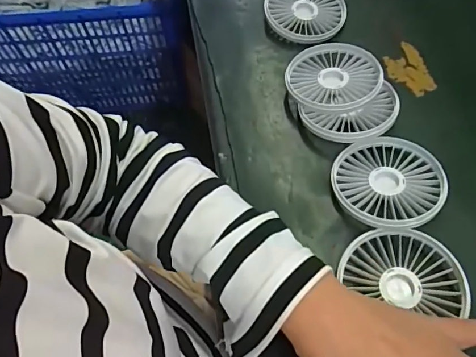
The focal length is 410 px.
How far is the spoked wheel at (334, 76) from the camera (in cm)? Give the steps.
Edges: (284, 76), (384, 76)
Real size ≈ 9.5 cm
Apparent size = 384 − 284 = 100 px
Distance = focal length × real size ÷ apparent size = 410 × 9.5 ÷ 100 = 39.0 cm
